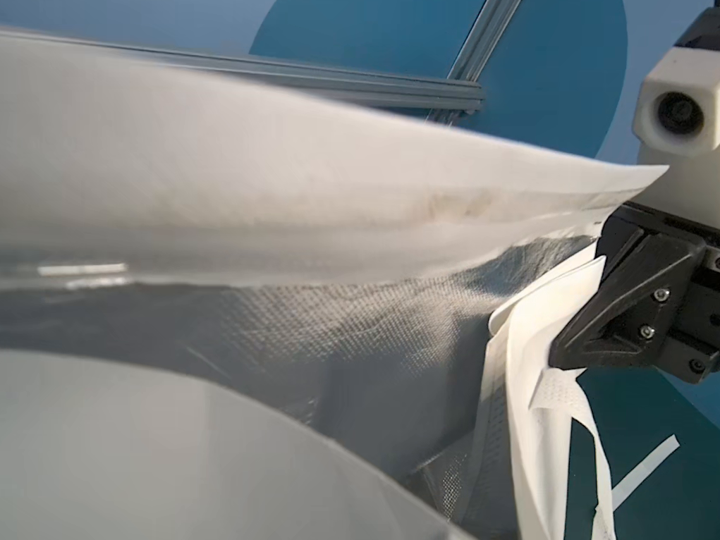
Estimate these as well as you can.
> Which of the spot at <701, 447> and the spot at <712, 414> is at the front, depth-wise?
spot at <701, 447>
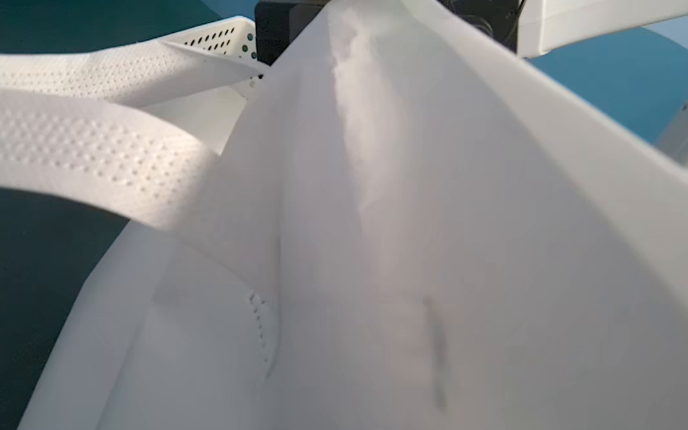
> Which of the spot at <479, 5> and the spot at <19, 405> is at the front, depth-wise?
spot at <19, 405>
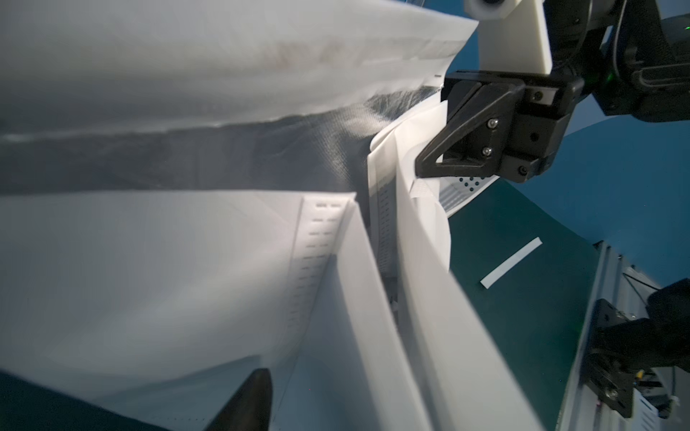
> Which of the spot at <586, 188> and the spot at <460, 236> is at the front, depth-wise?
spot at <460, 236>
